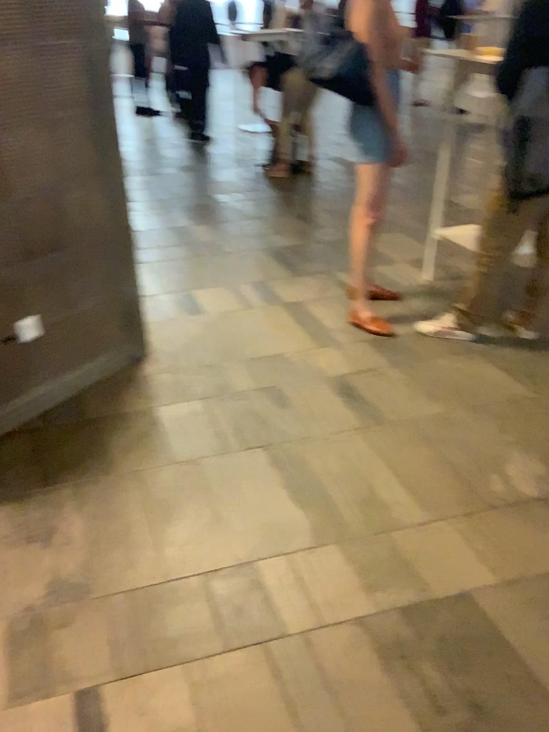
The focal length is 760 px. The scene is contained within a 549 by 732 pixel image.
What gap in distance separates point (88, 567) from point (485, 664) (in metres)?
1.11

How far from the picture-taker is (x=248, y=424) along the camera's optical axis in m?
2.93

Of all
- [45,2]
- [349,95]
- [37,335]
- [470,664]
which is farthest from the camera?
[349,95]

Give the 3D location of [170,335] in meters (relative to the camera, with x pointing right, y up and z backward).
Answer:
(-0.52, 0.15, -3.77)

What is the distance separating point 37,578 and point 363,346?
1.92 metres

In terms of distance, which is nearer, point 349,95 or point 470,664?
point 470,664

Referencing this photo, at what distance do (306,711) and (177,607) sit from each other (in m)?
0.48

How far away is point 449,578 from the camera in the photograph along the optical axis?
6.91 feet

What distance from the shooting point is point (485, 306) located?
11.5ft

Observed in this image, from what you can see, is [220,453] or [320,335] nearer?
[220,453]

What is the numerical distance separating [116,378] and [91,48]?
133cm

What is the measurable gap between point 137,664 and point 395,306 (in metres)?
2.52

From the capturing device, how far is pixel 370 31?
3354 millimetres

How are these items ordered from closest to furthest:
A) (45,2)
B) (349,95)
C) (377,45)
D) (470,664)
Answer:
1. (470,664)
2. (45,2)
3. (377,45)
4. (349,95)

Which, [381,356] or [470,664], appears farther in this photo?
[381,356]

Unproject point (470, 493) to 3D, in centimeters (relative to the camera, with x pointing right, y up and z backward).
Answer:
(64, -41, -247)

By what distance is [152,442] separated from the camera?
111 inches

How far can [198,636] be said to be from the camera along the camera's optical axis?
1.94 m

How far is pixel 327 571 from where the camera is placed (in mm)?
2150

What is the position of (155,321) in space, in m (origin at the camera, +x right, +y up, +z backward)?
(-0.62, 0.23, -3.96)

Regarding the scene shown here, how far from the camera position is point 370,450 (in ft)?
8.97

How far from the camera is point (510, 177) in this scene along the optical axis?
3.11 meters

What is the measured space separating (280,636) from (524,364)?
1.91m
